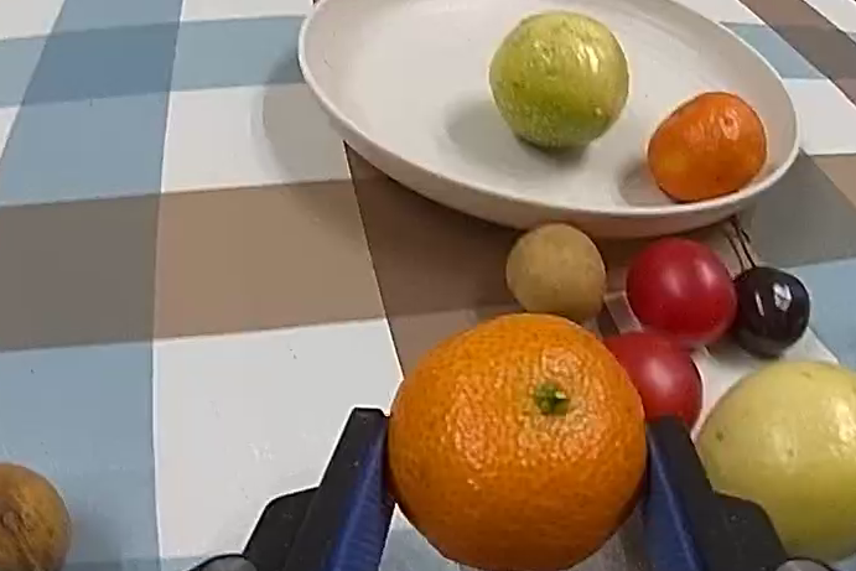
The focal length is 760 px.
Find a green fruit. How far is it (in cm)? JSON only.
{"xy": [559, 76], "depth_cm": 29.2}
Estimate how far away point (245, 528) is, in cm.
17.9
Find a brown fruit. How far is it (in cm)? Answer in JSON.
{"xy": [556, 270], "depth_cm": 23.8}
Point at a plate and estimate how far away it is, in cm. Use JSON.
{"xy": [411, 15], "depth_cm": 38.5}
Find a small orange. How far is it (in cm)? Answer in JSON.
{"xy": [707, 146], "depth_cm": 29.0}
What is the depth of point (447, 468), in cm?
10.4
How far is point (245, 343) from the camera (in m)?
0.23
